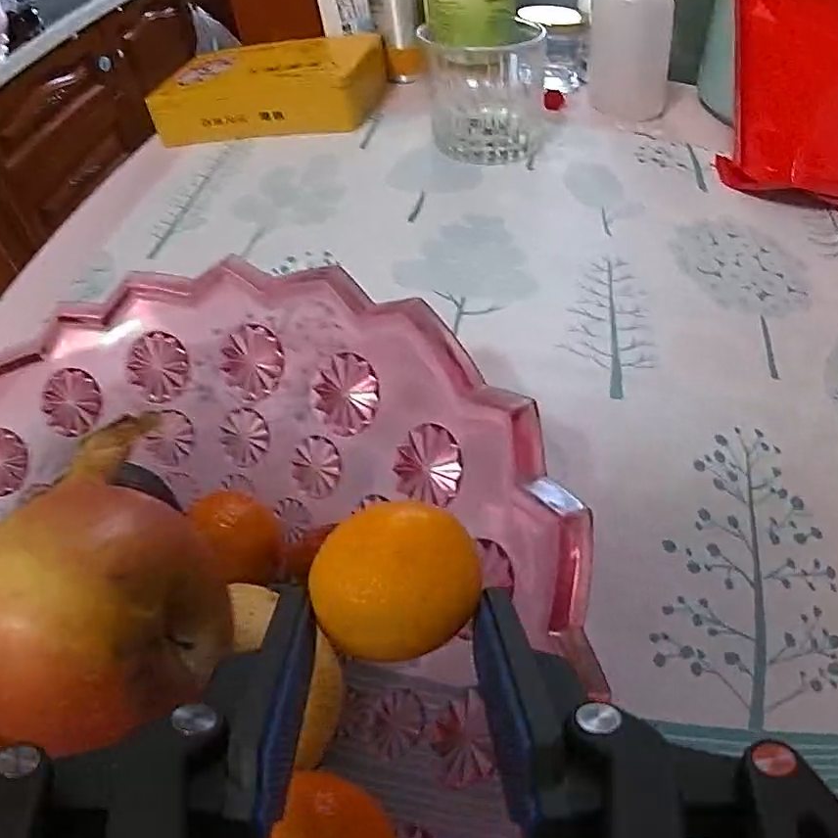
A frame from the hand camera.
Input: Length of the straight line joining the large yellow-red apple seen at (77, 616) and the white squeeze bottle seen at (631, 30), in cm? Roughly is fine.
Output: 46 cm
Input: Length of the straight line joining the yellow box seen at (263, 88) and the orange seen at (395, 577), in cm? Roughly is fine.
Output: 41 cm
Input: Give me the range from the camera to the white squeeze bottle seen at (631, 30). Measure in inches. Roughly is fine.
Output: 13 in
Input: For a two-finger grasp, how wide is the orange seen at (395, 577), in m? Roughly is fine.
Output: 0.03 m
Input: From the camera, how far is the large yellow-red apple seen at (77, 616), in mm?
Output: 93 mm
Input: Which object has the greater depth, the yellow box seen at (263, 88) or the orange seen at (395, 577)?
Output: The yellow box
